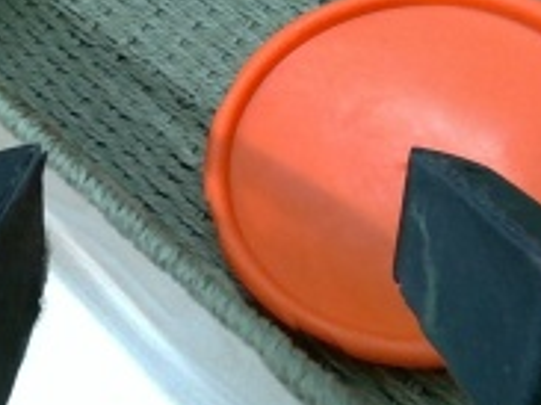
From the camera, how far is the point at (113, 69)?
Estimated at 31.5 centimeters.
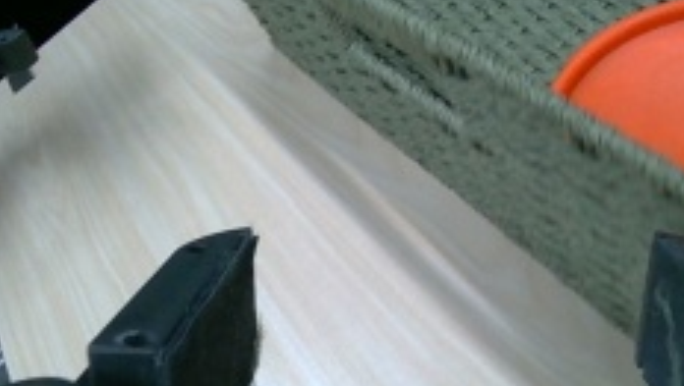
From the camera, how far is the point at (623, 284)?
Estimated at 20.0 centimeters.
